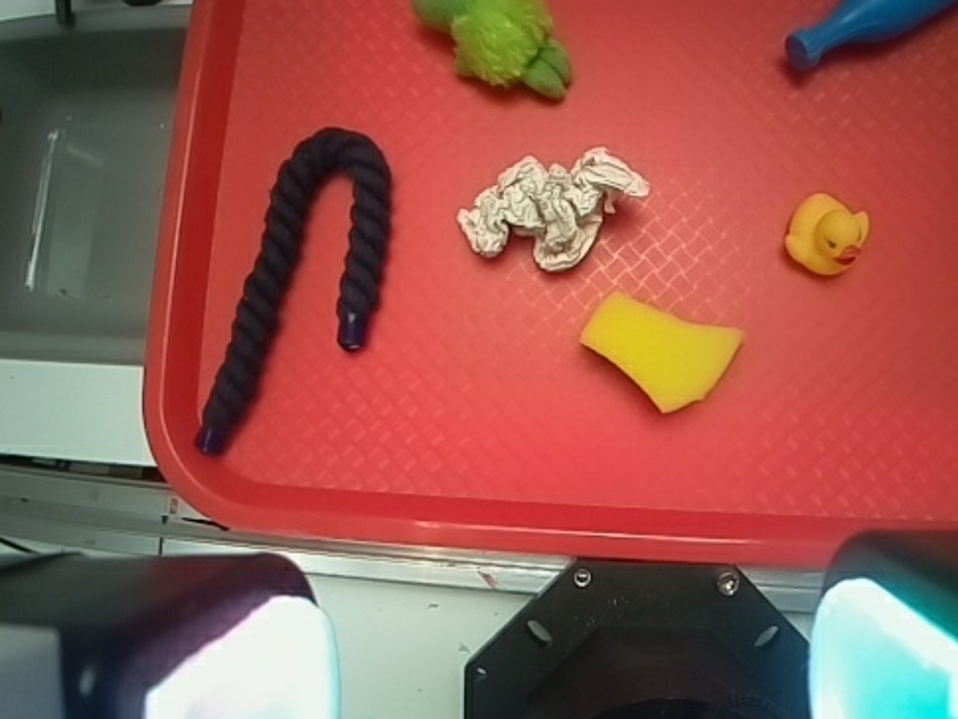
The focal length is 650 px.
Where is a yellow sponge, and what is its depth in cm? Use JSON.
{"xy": [664, 352], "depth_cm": 27.0}
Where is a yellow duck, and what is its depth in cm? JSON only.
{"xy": [826, 236], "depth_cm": 27.4}
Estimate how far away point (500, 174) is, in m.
0.30
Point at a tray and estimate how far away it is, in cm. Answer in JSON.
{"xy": [625, 512], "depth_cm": 28.0}
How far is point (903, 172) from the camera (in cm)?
29.3
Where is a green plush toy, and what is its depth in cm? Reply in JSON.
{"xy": [492, 22], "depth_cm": 28.3}
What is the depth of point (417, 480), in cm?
28.7
